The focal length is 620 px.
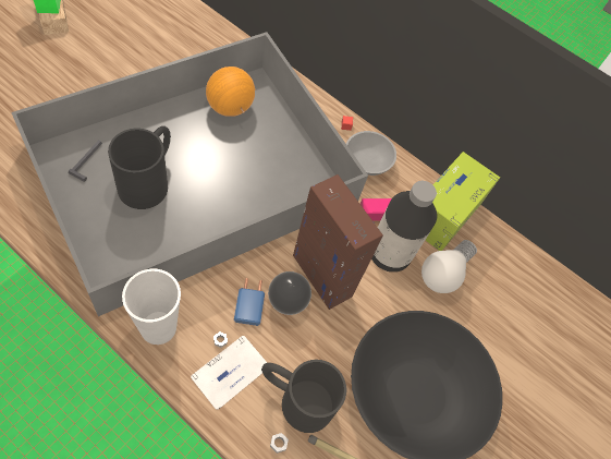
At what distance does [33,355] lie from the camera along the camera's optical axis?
149.1cm

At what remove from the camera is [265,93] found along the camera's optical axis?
1003 mm

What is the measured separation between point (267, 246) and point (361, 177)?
0.535 feet

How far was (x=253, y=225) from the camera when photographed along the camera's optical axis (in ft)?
2.63

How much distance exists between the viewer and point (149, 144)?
84.7cm

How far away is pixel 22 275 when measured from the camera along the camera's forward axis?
158.7cm

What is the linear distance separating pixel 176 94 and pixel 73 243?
296 millimetres

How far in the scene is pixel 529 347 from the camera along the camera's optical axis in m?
0.85

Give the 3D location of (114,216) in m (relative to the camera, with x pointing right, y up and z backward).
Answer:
(-0.268, 0.018, -0.859)

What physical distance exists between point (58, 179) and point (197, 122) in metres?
0.23

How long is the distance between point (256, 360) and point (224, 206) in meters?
0.23

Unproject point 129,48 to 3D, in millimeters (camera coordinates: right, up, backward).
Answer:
(-294, 301, -1017)

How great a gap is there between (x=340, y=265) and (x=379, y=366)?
0.512ft

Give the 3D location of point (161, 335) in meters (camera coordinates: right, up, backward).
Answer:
(-0.174, -0.128, -0.744)

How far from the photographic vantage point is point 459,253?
0.85 meters

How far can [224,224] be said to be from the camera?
0.88 metres

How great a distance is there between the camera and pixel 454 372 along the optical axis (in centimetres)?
80.7
